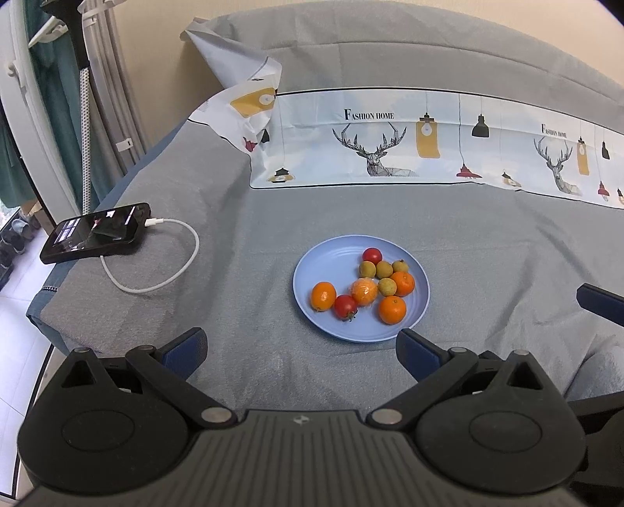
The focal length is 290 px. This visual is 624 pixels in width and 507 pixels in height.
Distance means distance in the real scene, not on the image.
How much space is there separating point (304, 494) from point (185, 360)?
9.0 cm

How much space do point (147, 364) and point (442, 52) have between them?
2.678 ft

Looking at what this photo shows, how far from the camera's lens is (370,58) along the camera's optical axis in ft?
1.86

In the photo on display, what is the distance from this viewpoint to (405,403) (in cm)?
6.4

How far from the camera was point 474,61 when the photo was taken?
0.52m

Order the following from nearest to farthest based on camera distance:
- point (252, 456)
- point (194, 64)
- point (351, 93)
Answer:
point (252, 456) → point (351, 93) → point (194, 64)

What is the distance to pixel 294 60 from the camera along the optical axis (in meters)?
0.58

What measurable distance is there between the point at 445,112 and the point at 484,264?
0.43 meters

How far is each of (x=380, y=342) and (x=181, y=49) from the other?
0.97 m

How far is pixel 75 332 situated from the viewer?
201 millimetres

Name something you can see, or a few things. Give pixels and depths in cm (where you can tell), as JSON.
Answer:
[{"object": "blue plate", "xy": [312, 269], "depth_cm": 43.8}, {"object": "white charging cable", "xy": [197, 244]}, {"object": "clothes rack", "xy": [84, 117], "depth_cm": 49.2}, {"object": "black phone", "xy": [96, 232], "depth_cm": 27.7}]

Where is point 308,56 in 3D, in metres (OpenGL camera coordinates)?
(0.009, 0.488, -0.572)

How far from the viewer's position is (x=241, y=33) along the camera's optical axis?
543mm

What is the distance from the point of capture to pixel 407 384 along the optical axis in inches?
12.25

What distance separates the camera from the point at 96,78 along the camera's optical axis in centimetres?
49.3

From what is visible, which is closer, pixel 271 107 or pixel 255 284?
pixel 255 284

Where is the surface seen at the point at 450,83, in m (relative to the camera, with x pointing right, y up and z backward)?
(0.372, 0.451, -0.571)

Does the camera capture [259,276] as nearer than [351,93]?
Yes
